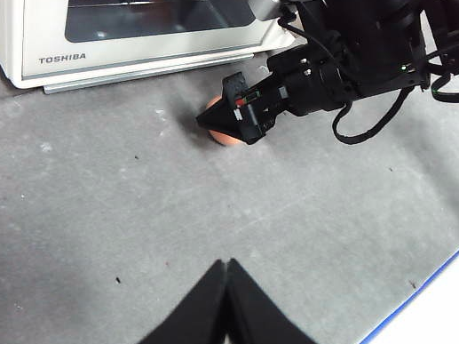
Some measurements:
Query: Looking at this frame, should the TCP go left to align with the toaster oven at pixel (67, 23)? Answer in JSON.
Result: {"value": true}
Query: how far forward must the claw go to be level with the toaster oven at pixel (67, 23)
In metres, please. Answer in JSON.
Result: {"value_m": 0.251}
